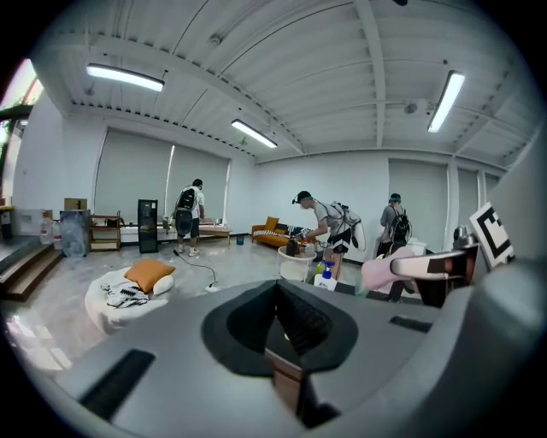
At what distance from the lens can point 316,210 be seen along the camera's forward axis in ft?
5.14

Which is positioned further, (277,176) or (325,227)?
(277,176)

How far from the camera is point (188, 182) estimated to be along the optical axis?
2.86 m

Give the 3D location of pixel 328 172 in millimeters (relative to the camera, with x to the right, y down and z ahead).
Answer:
(1363, -1136, 2979)

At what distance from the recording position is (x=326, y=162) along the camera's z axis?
9.878ft

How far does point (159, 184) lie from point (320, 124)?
3.74 meters

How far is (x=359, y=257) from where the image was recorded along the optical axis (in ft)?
8.37

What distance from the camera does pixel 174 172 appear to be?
8.418ft

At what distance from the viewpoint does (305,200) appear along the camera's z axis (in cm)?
169.0

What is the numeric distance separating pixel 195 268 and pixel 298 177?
3.19m

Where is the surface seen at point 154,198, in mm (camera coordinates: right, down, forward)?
(-2741, -452, 2302)

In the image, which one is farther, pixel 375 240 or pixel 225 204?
pixel 225 204

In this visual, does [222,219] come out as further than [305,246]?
Yes

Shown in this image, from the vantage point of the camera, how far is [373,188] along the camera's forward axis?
7.859 feet

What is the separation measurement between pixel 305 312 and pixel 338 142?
3.56 meters

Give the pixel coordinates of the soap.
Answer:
[385,271]

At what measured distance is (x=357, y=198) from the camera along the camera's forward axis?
260.0 centimetres

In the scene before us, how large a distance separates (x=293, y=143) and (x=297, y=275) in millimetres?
2799
